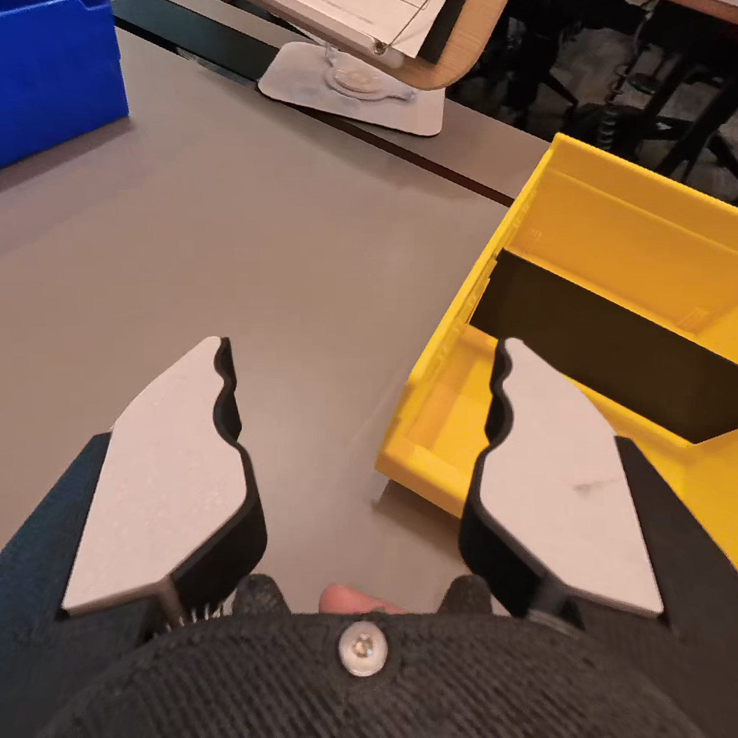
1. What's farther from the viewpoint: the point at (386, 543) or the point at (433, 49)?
The point at (433, 49)
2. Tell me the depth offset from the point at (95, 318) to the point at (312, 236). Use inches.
Around 3.2in
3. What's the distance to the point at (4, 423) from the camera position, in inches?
Around 9.3in
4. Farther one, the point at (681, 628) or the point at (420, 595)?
The point at (420, 595)
